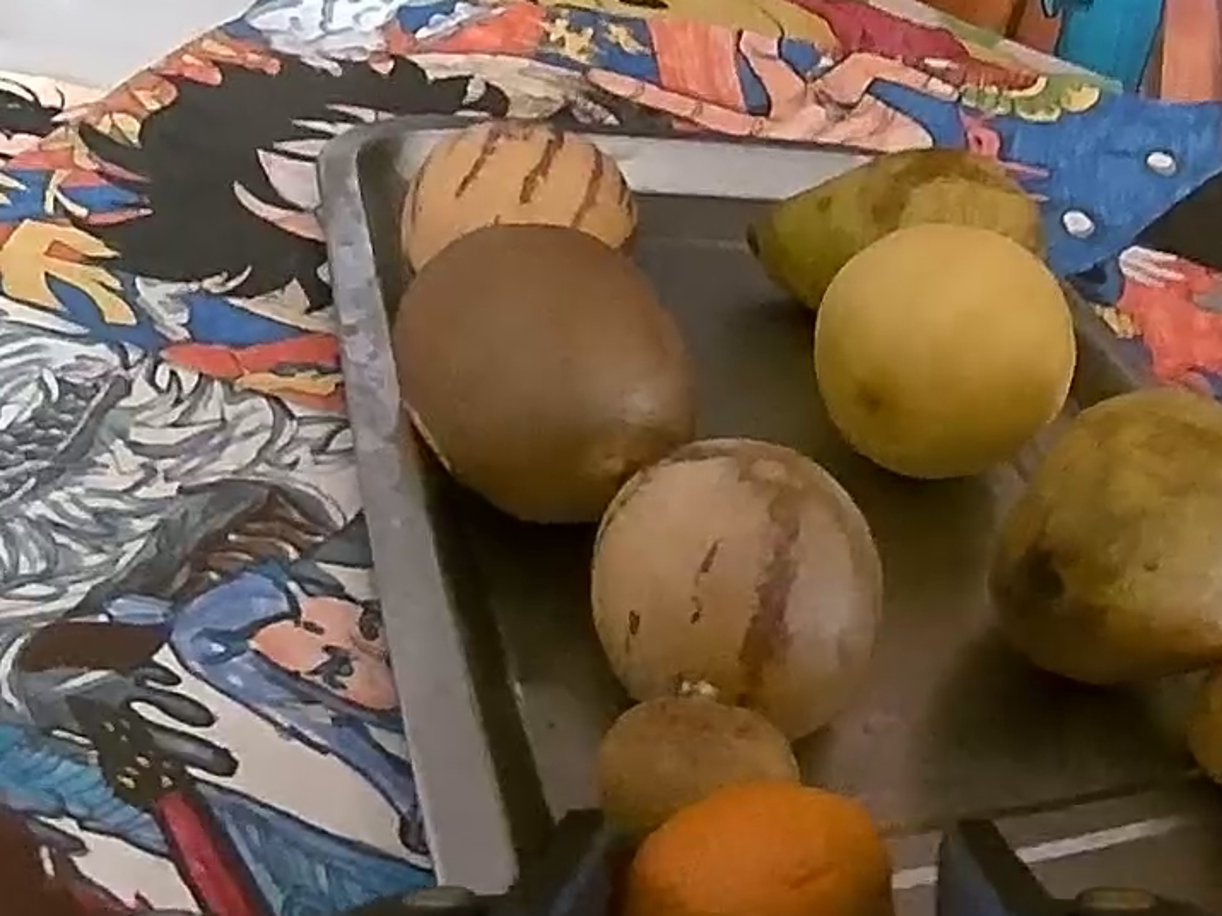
The width across the yellow round fruit at (940, 337) works out to 5.7 centimeters.
Seen from the camera, of the brown oval fruit at (542, 368) and the yellow round fruit at (940, 337) the further one is the yellow round fruit.
The brown oval fruit at (542, 368) and the metal tray at (475, 638) sit about 4.7 centimeters from each other.
The image puts the metal tray at a depth of 19.7 centimeters.
